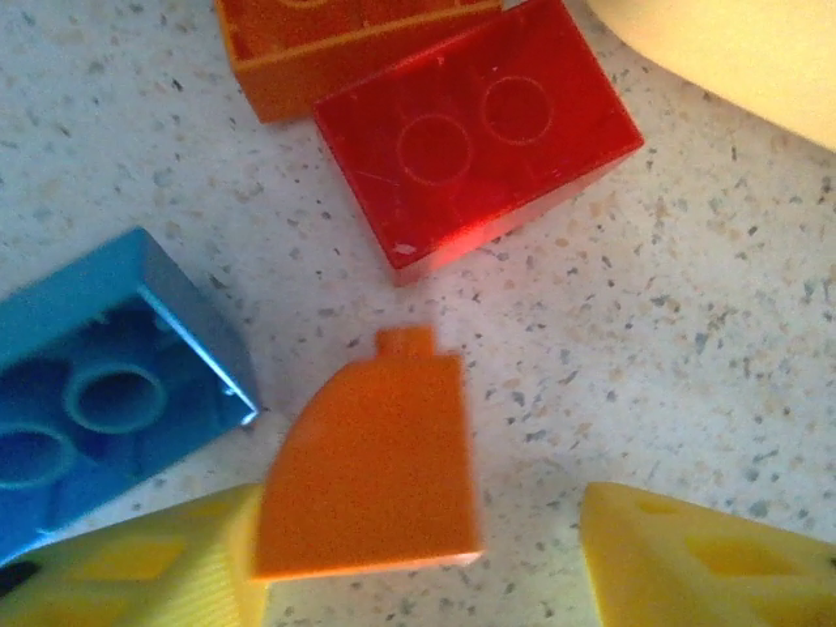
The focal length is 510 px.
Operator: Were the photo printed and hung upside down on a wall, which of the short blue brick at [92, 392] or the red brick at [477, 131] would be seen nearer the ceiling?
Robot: the short blue brick
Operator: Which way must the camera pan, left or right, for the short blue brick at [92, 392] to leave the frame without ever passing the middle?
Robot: right
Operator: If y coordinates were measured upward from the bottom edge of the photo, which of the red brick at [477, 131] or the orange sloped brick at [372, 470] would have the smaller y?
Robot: the orange sloped brick
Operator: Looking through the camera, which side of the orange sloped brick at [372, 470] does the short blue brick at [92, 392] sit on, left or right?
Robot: left
